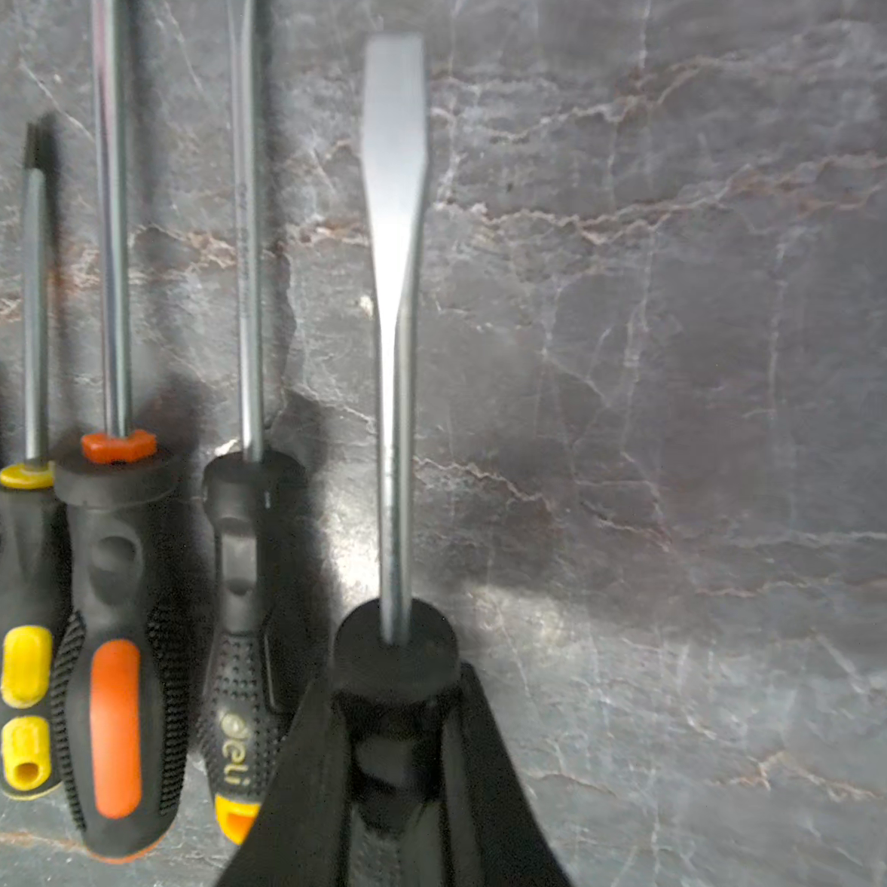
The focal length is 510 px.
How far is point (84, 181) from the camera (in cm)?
11.4
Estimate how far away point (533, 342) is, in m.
0.102
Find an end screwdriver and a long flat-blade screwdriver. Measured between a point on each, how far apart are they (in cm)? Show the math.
End screwdriver: at (257, 677), depth ≈ 10.7 cm
Long flat-blade screwdriver: at (25, 590), depth ≈ 12.2 cm
Offset in the image plane ≈ 6.1 cm
Depth offset = 12.2 − 10.7 = 1.5 cm
Straight-line distance = √(offset in the image plane² + depth offset²) = √(6.1² + 1.5²) = 6.3 cm
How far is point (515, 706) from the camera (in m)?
0.121
